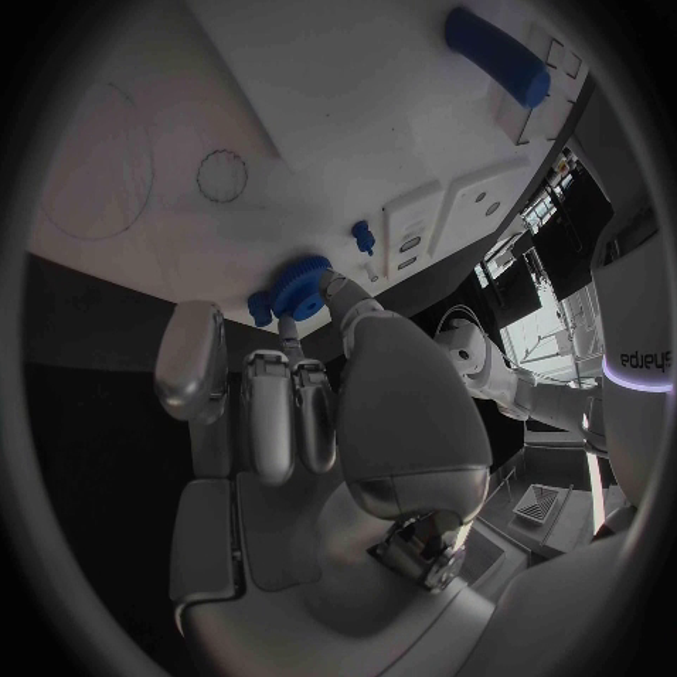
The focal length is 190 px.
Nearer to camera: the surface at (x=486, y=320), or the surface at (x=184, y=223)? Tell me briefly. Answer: Closer: the surface at (x=184, y=223)
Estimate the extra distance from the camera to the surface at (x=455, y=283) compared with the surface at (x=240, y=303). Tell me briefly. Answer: Around 35.1 centimetres deeper.
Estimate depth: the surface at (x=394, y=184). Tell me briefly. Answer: The surface at (x=394, y=184) sits about 11.1 centimetres away.
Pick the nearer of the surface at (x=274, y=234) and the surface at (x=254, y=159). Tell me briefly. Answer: Going with the surface at (x=254, y=159).
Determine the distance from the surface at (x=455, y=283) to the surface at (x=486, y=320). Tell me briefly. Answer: The distance is about 108.0 centimetres.
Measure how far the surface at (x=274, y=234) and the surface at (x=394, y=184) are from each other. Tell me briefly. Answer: Straight line: 8.6 centimetres.
